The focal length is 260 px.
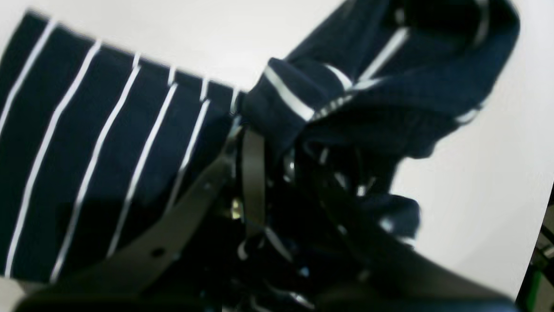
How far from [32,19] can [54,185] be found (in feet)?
0.360

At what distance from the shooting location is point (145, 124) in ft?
0.640

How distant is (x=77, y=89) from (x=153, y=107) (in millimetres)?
48

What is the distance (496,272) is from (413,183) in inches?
8.61

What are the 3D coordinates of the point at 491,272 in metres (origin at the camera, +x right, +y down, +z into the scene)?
(0.305, 0.166, 0.356)

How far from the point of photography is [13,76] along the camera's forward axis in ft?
0.556

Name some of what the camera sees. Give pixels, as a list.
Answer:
- cloth (377, 80)

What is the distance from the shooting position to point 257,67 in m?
0.227

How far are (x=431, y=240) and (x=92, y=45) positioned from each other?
0.386 m

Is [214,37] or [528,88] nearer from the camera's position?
[214,37]

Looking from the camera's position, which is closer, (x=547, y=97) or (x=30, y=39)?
(x=30, y=39)

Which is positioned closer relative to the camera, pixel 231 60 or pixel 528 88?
pixel 231 60

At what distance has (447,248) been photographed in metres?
0.322

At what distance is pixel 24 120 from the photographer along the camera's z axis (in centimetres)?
17.2

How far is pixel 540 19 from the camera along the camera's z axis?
0.388 m

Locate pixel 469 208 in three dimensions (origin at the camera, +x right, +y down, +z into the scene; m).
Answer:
(0.255, 0.069, 0.334)

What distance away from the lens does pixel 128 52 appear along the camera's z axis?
0.630 feet

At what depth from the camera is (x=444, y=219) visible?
318mm
